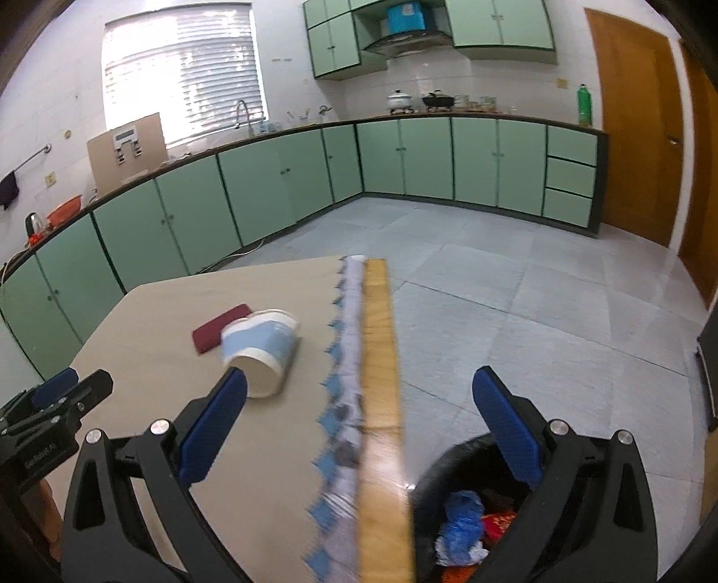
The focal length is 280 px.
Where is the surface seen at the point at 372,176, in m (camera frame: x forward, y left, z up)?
(2.408, -0.124, 1.069)

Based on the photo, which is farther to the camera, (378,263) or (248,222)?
(248,222)

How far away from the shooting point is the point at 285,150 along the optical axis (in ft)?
5.806

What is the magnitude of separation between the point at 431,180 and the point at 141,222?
6.861 ft

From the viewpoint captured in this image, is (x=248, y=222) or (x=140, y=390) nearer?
(x=140, y=390)

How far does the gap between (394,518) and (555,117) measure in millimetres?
2580

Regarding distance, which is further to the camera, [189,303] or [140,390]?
[189,303]

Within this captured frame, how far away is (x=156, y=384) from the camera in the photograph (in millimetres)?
240

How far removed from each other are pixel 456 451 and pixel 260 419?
11.41 inches

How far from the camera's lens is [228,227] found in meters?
1.642

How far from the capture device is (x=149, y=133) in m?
1.137

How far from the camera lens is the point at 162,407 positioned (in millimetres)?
214

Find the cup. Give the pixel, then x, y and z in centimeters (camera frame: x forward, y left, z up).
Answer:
(263, 349), at (21.4, 7.8, -4.8)

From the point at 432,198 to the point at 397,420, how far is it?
2212 mm

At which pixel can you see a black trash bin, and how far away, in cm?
[431, 471], 32.0 cm

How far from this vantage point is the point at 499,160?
1.616 meters

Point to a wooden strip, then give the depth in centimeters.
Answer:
(380, 359), 26.3 centimeters

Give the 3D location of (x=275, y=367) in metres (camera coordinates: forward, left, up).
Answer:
(0.210, 0.067, -0.061)

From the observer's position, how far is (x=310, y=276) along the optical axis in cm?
38.4

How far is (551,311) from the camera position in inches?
36.85

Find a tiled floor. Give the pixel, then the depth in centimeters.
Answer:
[516,291], 107.7 centimeters
